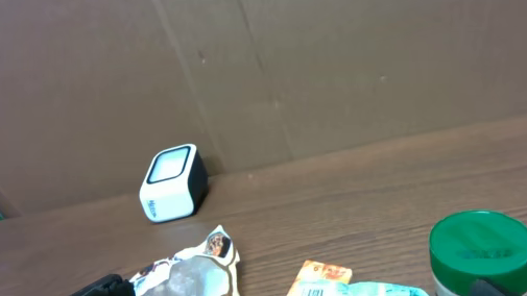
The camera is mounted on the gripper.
Operator: Check whether the width of the rounded white scanner at 173,191 is under 7 cm. Answer yes or no.
Robot: No
Operator: Which is further off, the barcode at 312,295 or the rounded white scanner at 173,191?
Robot: rounded white scanner
